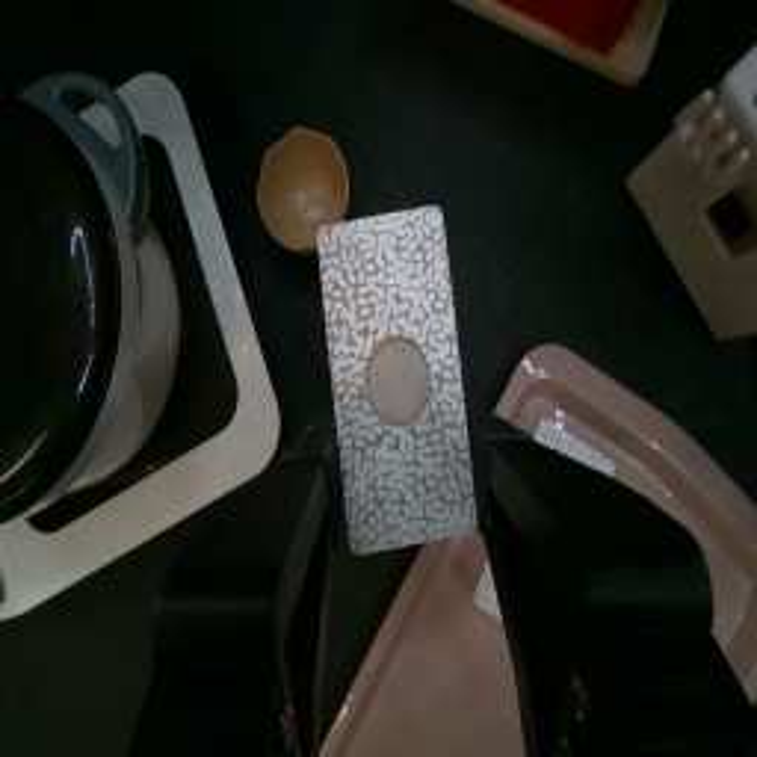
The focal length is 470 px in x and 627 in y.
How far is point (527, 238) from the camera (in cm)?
23.5
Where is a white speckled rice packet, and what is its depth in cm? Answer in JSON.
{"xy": [394, 379], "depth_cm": 11.7}
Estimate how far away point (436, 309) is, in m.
0.12
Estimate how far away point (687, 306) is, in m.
0.23
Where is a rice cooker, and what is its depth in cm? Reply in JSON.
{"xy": [90, 267], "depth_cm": 14.2}
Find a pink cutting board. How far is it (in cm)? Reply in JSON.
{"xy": [637, 474], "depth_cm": 21.9}
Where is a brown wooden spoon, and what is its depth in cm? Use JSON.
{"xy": [297, 184], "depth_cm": 22.5}
